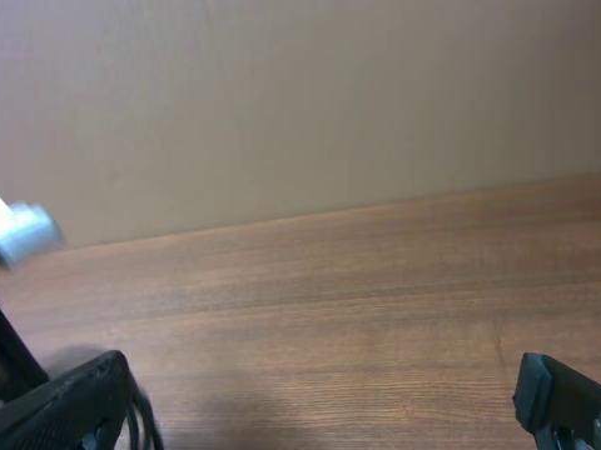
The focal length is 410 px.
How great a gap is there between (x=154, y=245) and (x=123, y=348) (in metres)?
0.27

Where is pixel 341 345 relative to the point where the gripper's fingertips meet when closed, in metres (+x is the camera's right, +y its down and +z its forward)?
(0.031, 0.075, 0.273)

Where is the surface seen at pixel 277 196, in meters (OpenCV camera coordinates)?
(-0.036, -0.045, 0.656)

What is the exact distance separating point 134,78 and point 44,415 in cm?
62.4

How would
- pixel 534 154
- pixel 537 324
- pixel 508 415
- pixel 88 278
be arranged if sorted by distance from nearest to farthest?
pixel 508 415
pixel 537 324
pixel 534 154
pixel 88 278

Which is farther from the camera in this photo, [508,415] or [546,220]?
[546,220]

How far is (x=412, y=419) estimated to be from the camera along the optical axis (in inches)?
11.09

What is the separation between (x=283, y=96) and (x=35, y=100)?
1.277ft

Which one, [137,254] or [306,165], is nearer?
[306,165]

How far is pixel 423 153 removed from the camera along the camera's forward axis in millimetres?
581

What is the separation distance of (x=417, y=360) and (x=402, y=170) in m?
0.34

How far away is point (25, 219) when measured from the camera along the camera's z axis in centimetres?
29.1

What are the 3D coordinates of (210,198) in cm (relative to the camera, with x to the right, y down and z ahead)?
(-14.5, -4.4, 67.6)

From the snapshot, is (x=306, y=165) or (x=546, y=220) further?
(x=306, y=165)

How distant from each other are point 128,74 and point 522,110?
0.56 meters

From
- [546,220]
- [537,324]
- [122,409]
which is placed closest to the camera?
[122,409]

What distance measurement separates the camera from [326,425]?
11.67 inches

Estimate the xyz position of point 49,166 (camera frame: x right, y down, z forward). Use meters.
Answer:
(-0.416, -0.097, 0.703)

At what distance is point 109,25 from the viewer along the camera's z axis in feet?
1.90

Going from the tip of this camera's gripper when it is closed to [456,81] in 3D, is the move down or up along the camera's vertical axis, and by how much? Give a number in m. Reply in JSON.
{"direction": "up", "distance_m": 0.228}

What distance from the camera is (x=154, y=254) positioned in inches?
25.96

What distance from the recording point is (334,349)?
365 mm

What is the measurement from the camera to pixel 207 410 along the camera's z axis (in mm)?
339

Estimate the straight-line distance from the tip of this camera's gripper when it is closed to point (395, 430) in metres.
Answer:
0.22

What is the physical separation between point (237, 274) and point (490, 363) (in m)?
0.33

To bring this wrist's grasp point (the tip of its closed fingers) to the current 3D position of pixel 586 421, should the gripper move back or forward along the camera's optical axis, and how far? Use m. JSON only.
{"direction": "back", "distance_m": 0.026}

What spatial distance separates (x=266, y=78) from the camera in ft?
1.88
